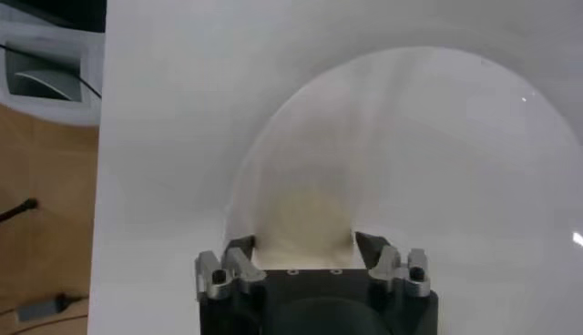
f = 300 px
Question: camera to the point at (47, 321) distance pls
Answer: 994 millimeters

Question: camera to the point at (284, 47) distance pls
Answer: 247 millimeters

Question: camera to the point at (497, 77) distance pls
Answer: 239 millimeters

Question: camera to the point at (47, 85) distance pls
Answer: 706 millimeters

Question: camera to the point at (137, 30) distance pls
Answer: 238 millimeters

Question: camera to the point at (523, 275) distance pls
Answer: 267 millimeters

